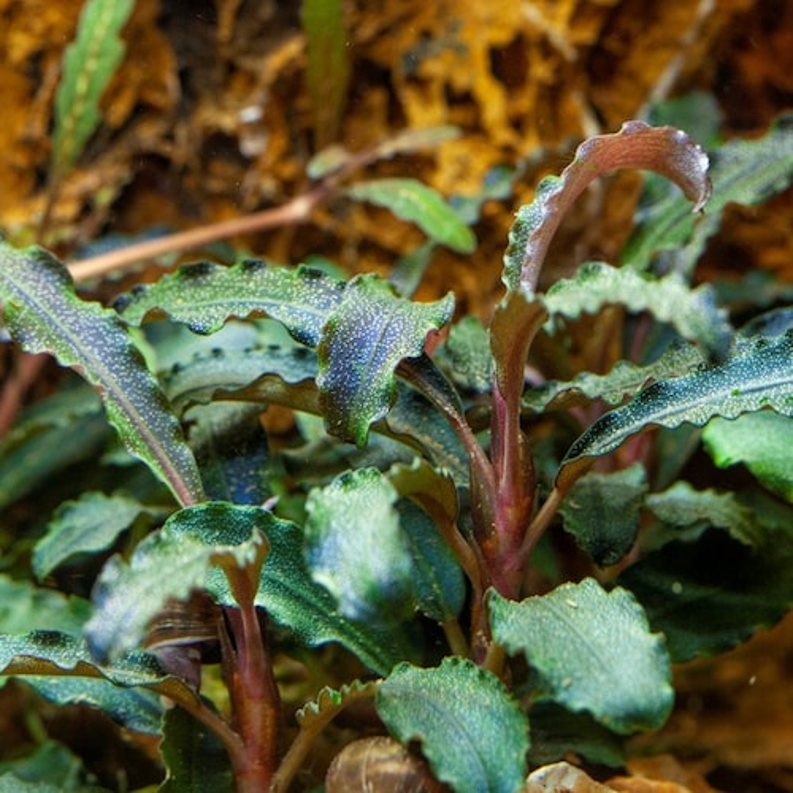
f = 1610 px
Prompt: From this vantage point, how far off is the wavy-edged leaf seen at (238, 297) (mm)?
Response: 205 millimetres

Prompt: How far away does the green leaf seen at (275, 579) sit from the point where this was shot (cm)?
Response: 20 centimetres

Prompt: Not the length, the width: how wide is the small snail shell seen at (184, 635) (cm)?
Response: 1 centimetre

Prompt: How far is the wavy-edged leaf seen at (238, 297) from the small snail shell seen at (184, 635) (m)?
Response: 0.04 metres

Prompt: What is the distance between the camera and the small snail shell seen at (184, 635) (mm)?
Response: 200 millimetres

